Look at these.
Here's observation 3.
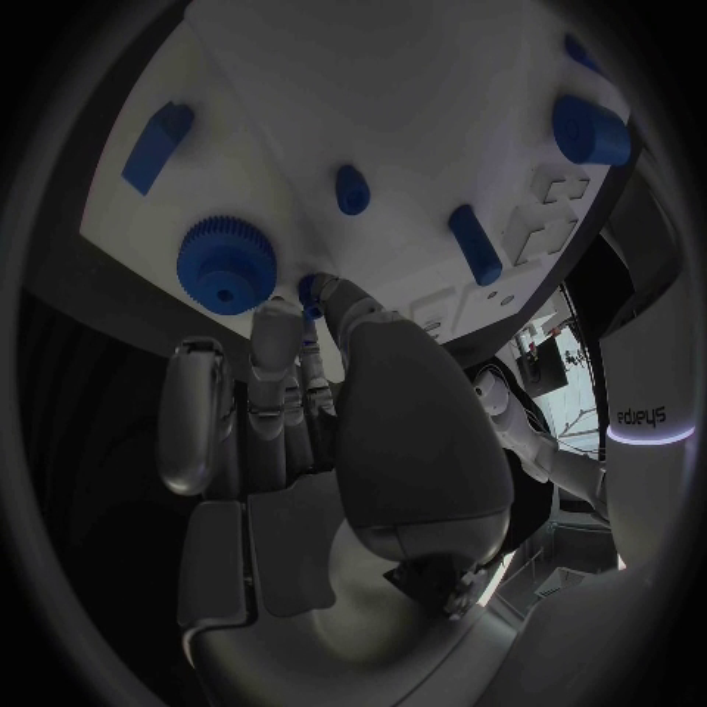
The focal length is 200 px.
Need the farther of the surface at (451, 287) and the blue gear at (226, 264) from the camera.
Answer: the surface at (451, 287)
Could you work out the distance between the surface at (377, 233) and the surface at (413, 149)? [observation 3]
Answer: 4.1 cm
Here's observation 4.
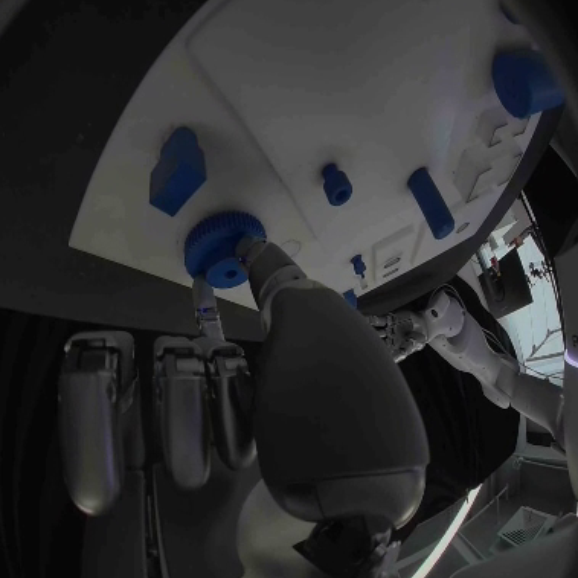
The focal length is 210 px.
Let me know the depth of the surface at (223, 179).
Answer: 9.9 cm
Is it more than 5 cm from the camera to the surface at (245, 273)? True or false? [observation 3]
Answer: true
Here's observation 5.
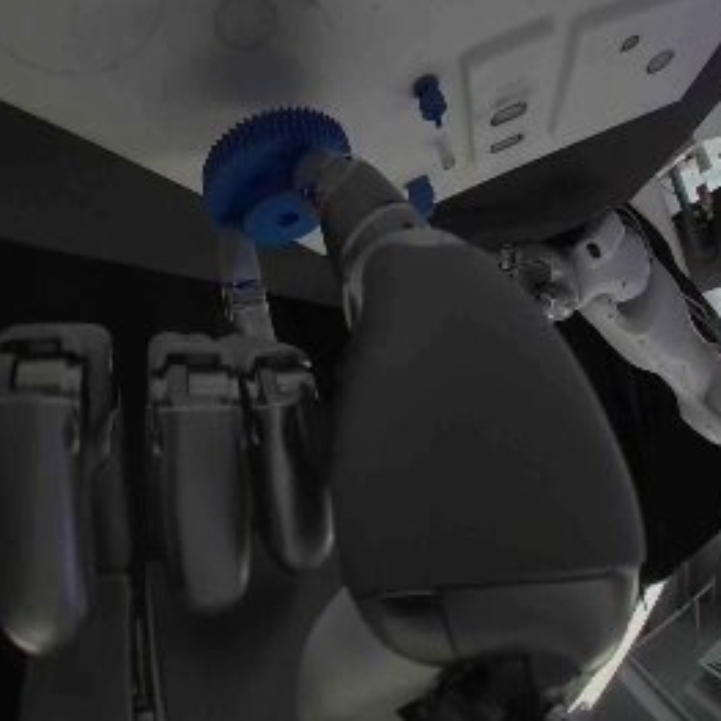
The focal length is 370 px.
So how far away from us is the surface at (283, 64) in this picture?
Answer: 12.9 cm
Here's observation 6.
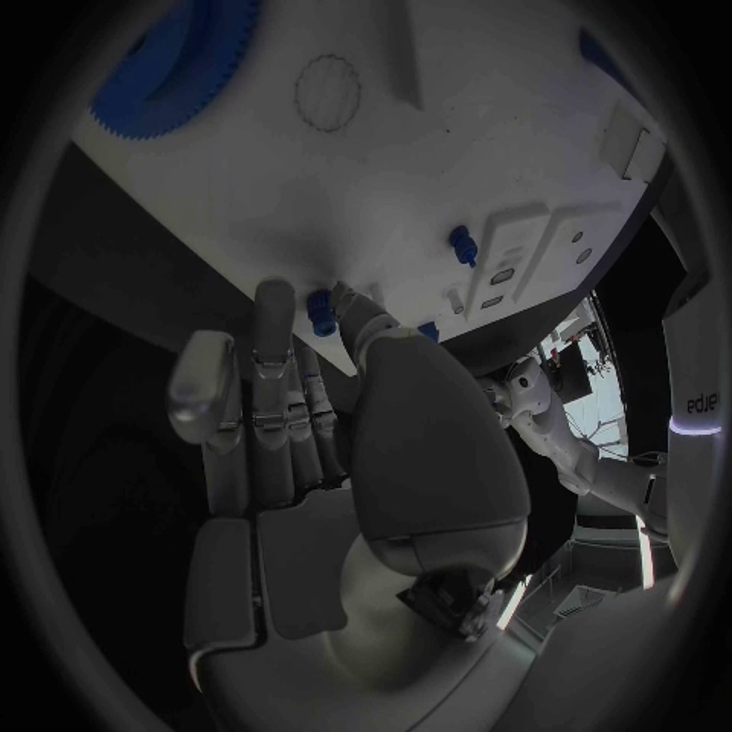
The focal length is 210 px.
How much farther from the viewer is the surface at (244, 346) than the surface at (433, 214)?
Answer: 7.0 cm
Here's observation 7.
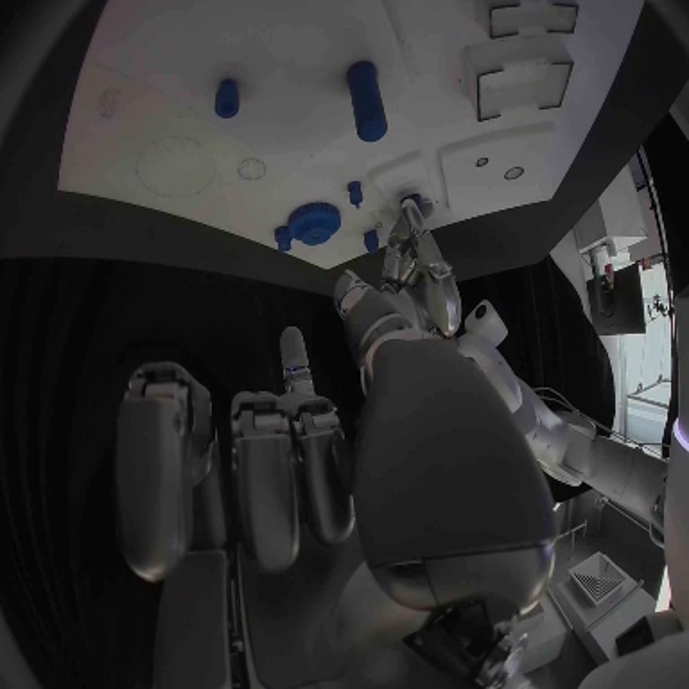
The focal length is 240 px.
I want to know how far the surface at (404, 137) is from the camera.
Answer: 17.1 cm
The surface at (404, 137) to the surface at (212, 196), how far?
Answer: 17.3 cm
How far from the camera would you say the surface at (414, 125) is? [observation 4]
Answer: 8.8 cm
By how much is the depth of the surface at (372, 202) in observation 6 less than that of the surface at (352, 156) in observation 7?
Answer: 10.0 cm
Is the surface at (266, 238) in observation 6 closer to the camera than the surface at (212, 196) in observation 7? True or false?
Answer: true
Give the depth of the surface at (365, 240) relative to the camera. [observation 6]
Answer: 10.8 cm
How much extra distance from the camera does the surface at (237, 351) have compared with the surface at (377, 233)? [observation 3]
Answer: 10.2 cm
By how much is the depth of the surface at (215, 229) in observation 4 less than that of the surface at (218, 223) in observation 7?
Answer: 11.9 cm
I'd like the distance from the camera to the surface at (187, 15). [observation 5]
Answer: 9.2 cm
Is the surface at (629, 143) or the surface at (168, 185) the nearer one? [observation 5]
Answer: the surface at (168, 185)
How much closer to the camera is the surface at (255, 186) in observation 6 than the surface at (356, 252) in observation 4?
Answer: 15.8 cm
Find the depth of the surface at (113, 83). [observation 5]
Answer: 10.3 cm
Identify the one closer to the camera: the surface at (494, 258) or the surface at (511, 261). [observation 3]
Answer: the surface at (494, 258)
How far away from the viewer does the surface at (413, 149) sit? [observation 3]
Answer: 6.4 cm
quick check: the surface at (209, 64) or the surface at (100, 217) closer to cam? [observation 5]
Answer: the surface at (209, 64)
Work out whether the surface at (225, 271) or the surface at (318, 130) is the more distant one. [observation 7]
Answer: the surface at (225, 271)
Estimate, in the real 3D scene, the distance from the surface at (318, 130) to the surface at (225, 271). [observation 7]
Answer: 27.2 cm
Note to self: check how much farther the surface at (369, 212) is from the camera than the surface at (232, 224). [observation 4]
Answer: 2.8 cm
